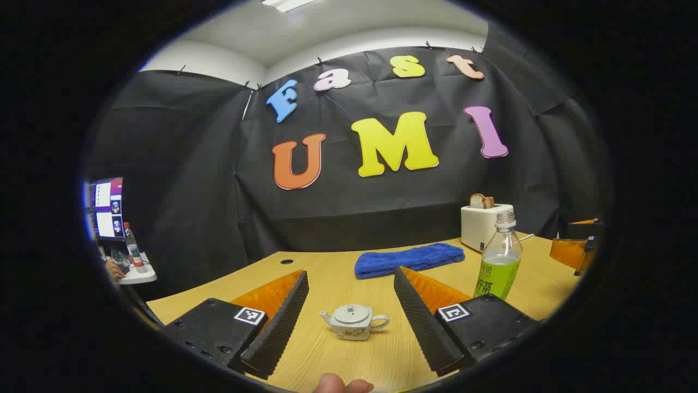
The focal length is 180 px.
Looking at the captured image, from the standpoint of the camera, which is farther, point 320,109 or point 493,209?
point 320,109

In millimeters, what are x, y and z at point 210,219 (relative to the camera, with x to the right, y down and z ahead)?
(-694, 100, 669)

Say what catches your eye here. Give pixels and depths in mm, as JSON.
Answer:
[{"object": "table", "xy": [326, 273], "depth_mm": 471}]

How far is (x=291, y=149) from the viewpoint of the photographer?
0.804m

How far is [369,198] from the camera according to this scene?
2.263 feet

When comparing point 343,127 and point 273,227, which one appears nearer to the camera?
point 343,127

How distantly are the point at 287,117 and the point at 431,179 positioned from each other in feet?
2.737

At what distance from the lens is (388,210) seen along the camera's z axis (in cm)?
66.8

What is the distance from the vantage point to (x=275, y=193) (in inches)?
32.26

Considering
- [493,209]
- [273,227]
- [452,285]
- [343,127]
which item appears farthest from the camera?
[273,227]

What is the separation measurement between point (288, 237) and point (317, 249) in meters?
0.164

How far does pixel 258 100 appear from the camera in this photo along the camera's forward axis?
0.858 meters

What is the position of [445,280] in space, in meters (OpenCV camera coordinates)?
(0.219, 0.205, 0.315)

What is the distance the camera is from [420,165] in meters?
0.636

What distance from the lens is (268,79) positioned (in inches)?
33.80

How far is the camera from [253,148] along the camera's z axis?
33.08 inches

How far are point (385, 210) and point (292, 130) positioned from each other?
663 mm

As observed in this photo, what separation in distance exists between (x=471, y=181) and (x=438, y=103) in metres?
0.421
